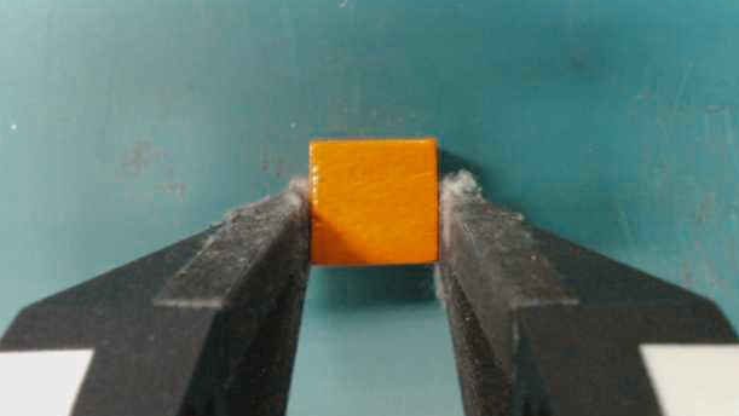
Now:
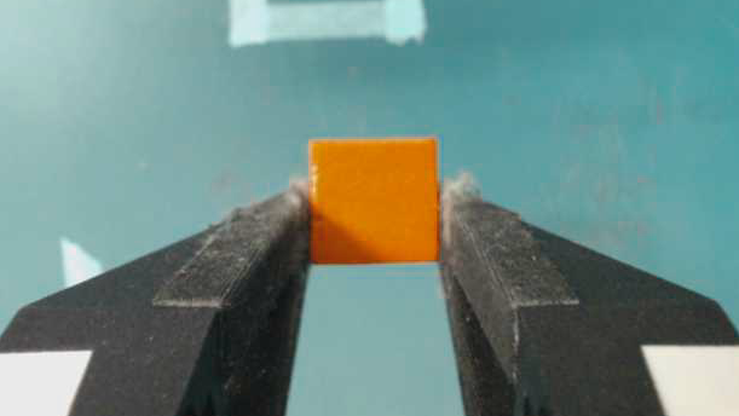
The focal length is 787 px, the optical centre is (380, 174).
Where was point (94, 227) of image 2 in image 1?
out of view
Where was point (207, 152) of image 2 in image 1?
[116, 114]
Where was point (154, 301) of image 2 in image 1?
on the gripper
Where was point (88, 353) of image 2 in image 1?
on the gripper
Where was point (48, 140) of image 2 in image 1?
out of view
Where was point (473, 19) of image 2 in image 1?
out of view
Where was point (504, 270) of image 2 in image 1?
on the gripper
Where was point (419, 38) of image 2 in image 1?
out of view
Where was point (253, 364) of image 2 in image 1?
on the gripper
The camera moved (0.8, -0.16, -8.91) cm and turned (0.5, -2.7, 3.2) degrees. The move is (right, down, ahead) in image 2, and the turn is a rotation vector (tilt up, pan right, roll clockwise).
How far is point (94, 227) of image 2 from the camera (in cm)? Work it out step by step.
In image 1: out of view, so can't triangulate
Estimated depth ≈ 26.2 cm
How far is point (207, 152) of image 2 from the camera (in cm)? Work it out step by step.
In image 1: (116, 114)
Lens distortion: small
Corrected for the turn = (116, 114) rotated by (-0.5, 2.7, -3.2) degrees = (154, 135)
Shift in x = 154 - 207 = -53 px
Pixels from centre = 154 - 380 = -226 px
Depth = (focal length * move right - pixels from centre * move ahead) / shift = (787 * 0.8 - (-226) * (-8.91)) / (-53) = (629.6 - 2013.66) / (-53) = -1384.06 / (-53) = 26.1 cm
